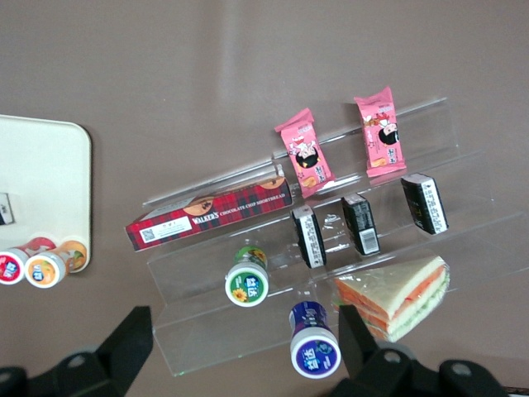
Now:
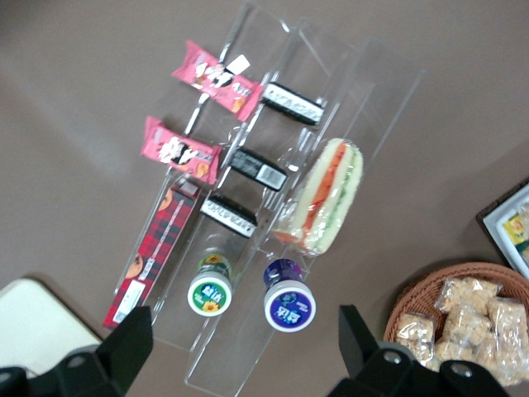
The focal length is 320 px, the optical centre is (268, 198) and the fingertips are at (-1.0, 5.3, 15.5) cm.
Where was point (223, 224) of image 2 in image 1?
[303, 243]
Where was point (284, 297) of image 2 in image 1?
[322, 345]
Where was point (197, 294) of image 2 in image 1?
[240, 278]
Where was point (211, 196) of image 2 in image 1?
[312, 213]
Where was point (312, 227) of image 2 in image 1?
[398, 318]
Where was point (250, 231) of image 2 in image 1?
[316, 263]
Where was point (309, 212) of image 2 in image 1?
[402, 303]
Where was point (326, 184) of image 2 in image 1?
[420, 289]
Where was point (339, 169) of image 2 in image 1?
[432, 285]
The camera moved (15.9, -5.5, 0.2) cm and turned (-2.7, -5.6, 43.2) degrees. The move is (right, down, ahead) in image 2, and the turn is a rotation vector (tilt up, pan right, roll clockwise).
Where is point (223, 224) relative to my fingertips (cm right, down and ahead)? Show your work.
In image 1: (303, 243)
Lens distortion: small
With the camera's turn undone = (303, 243) rotated by (2.7, 5.6, -43.2) degrees = (348, 182)
Parallax in x = 348 - 223 = 125 px
Pixels from centre = 348 - 268 = 80 px
Depth = (focal length × move right - pixels from centre × move ahead) / parallax = (320 × 15.9 - 80 × 0.2) / 125 = (5088 - 16) / 125 = 5072 / 125 = 40.6 cm
Right of the camera = (x - centre x) × depth / focal length = (223 - 268) × 40.6 / 320 = -5.7 cm
Down from the camera = (y - centre y) × depth / focal length = (224 - 198) × 40.6 / 320 = 3.3 cm
From the fingertips = (right, down, depth) - fingertips = (-5.7, 3.3, 40.6) - (-1.0, 5.3, 15.5) = (-4.7, -2.0, 25.1) cm
Between the fingers? no
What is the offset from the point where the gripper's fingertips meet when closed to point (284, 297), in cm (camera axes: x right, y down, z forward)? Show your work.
In image 1: (322, 345)
Lens distortion: small
With the camera's turn undone = (322, 345) rotated by (2.7, 5.6, -43.2) degrees = (434, 244)
Parallax in x = 434 - 284 = 150 px
Pixels from centre = 434 - 268 = 166 px
Depth = (focal length × move right - pixels from centre × move ahead) / parallax = (320 × 15.9 - 166 × 0.2) / 150 = (5088 - 33.2) / 150 = 5054.8 / 150 = 33.7 cm
Right of the camera = (x - centre x) × depth / focal length = (284 - 268) × 33.7 / 320 = 1.7 cm
Down from the camera = (y - centre y) × depth / focal length = (297 - 198) × 33.7 / 320 = 10.4 cm
From the fingertips = (right, down, depth) - fingertips = (1.7, 10.4, 33.7) - (-1.0, 5.3, 15.5) = (2.7, 5.1, 18.2) cm
Between the fingers? no
